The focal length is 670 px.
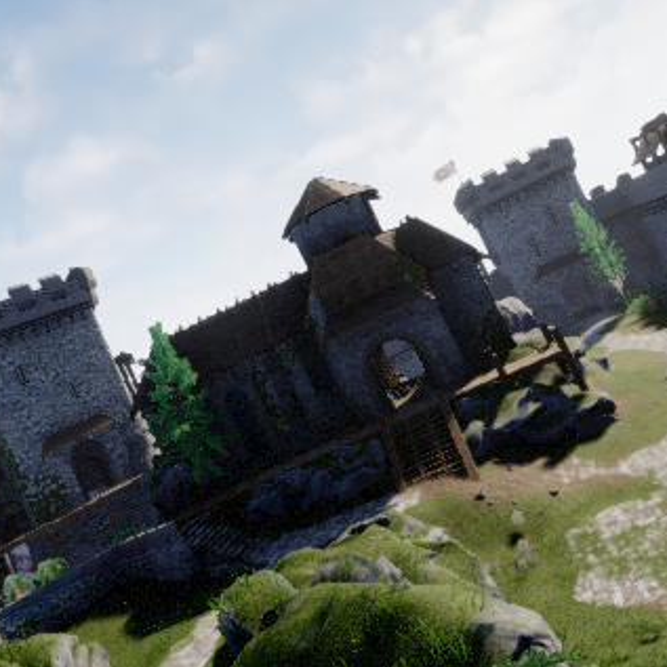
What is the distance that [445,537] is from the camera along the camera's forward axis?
24154 mm

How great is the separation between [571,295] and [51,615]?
62.0 meters

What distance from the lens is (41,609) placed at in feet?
97.5

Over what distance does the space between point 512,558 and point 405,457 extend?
327 inches

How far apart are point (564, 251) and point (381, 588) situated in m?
58.5

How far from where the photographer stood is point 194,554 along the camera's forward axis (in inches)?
1216

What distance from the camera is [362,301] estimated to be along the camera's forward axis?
35.0m

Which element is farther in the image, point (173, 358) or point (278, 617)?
point (173, 358)

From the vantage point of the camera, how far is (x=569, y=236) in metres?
67.4

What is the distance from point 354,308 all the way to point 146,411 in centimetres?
1449

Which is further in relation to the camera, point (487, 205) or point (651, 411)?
point (487, 205)

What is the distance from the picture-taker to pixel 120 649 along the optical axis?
26036 millimetres

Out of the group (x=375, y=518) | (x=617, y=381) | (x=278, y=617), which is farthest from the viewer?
(x=617, y=381)

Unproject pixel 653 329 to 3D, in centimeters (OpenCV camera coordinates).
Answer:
(2233, -52, 4819)

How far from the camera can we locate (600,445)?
29088 mm

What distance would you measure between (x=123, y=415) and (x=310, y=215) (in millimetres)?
26019

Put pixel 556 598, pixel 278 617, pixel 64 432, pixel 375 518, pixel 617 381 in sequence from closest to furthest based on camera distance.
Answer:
pixel 278 617, pixel 556 598, pixel 375 518, pixel 617 381, pixel 64 432

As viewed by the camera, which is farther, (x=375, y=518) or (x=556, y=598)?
(x=375, y=518)

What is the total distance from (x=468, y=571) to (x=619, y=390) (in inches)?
709

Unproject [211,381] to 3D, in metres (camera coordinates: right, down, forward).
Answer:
(-7.06, 2.62, 38.90)

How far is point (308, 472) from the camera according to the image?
32.4 meters

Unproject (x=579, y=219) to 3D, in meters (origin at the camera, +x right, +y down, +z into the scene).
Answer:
(21.81, -10.32, 59.90)

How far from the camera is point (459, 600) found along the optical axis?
1446cm
